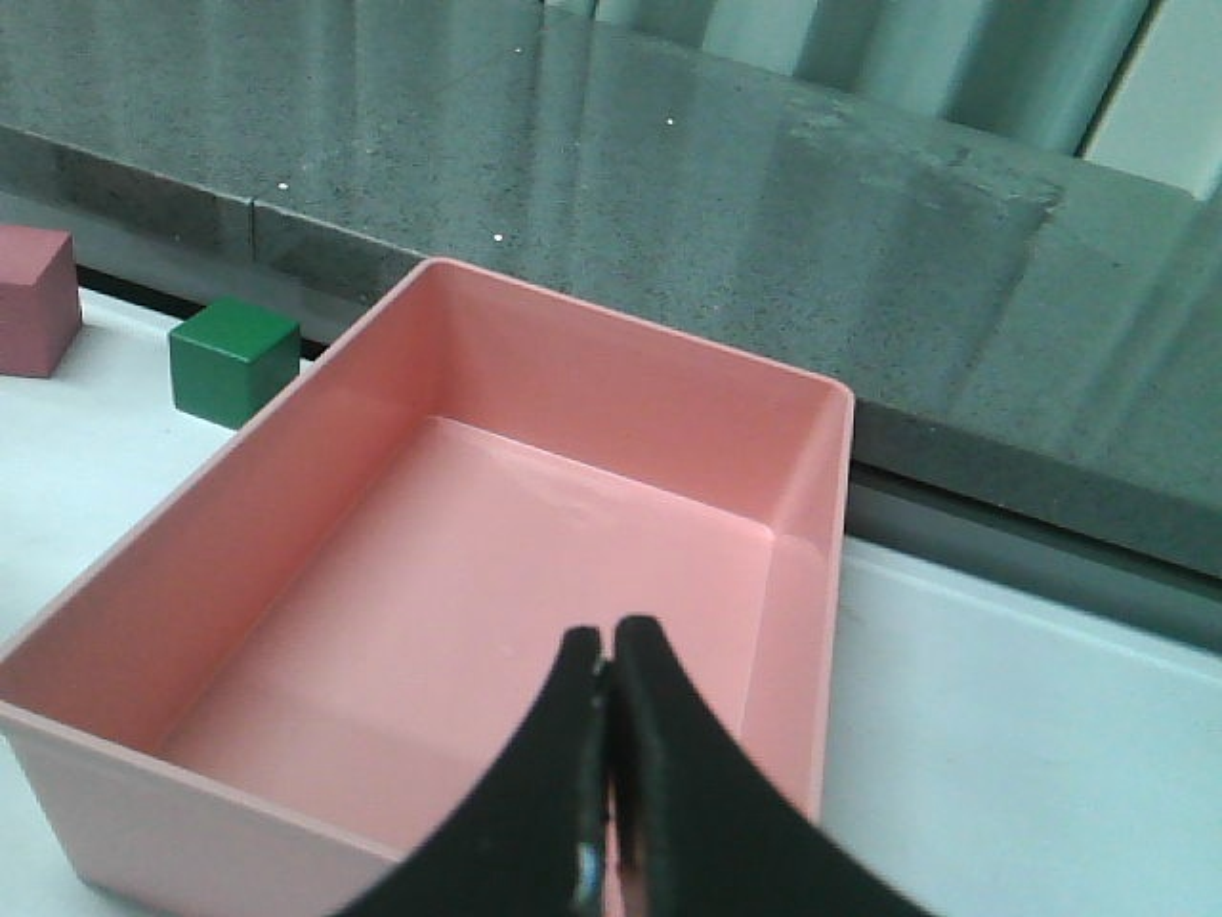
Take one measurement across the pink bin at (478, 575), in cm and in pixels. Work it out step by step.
Physical size ≈ 26.9 cm
Edge pixels: (67, 588), (837, 588)
Size in pixels = 837 - 67 = 770 px
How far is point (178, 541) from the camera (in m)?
0.34
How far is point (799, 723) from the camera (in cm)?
33.5
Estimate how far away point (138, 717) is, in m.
0.34
